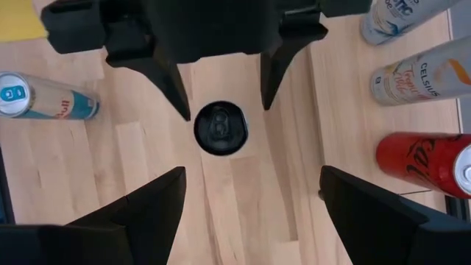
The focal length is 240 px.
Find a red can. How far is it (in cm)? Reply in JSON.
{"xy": [425, 158], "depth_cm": 25.0}
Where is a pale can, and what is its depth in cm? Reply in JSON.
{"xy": [427, 77], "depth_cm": 23.6}
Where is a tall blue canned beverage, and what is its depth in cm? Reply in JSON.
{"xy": [37, 98], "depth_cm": 26.3}
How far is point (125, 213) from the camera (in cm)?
6.2
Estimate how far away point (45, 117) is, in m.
0.29
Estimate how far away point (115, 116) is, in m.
0.39
